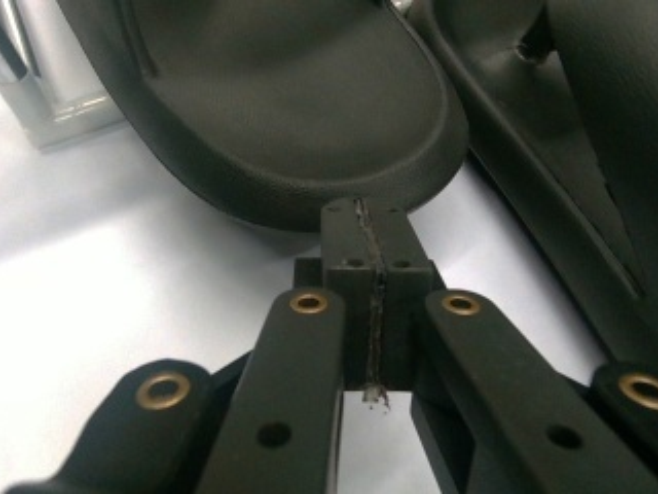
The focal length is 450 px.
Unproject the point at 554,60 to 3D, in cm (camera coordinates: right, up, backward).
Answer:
(8.5, 7.1, -16.8)

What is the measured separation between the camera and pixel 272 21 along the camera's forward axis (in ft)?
0.50

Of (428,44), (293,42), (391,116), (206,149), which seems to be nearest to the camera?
(206,149)

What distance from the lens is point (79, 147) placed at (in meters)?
0.16

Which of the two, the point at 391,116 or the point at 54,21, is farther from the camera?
the point at 54,21

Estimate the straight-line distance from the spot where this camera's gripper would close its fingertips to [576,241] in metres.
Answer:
0.06

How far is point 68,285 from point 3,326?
20mm

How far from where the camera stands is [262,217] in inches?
4.01

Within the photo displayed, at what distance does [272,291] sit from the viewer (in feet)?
0.44

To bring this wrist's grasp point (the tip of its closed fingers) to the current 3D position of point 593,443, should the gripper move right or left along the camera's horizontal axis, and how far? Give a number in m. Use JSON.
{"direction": "right", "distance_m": 0.019}

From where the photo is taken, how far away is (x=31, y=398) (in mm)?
115

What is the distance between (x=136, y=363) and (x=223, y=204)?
2.06 inches

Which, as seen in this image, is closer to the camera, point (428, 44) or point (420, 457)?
point (420, 457)

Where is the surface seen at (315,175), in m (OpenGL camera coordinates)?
(-0.003, 0.017, -0.106)

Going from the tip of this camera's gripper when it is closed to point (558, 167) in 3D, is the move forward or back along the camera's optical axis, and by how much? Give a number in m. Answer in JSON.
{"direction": "forward", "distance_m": 0.021}

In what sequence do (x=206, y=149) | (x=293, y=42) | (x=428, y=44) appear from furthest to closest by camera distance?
(x=428, y=44) > (x=293, y=42) > (x=206, y=149)

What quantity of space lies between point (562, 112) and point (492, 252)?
0.05 meters

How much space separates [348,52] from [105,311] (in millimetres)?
113

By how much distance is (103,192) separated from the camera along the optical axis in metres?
0.15

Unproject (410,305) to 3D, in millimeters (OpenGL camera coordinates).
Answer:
(14, -10, -80)

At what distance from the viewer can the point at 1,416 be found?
113 mm

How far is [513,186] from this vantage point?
142 millimetres

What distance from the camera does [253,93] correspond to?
129 millimetres

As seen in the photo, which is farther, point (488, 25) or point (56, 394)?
point (488, 25)

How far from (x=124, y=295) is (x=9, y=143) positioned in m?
0.08

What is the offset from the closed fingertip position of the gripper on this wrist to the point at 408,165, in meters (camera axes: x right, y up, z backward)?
(0.010, 0.022, 0.000)

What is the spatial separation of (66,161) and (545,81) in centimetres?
17.2
